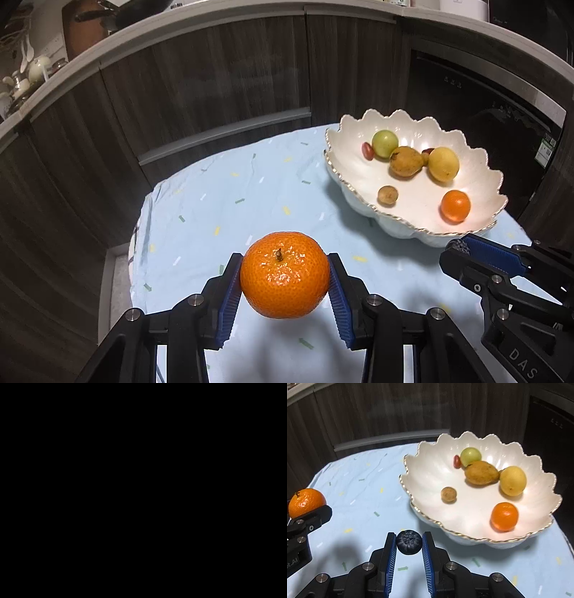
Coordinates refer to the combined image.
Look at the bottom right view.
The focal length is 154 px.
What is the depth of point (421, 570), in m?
0.19
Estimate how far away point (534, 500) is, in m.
0.21
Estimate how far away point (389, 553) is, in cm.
9.2
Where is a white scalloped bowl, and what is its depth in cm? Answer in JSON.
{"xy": [423, 466], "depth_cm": 30.4}
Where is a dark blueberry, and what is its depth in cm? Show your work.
Pixel: (409, 541)
Edges: (409, 529), (409, 555)
Size in the image = 555 - 529 = 26 px
Physical size ~ 2.0 cm
Distance from the camera = focal length * physical size / size in the image = 154 * 2.0 / 26 = 11.8 cm
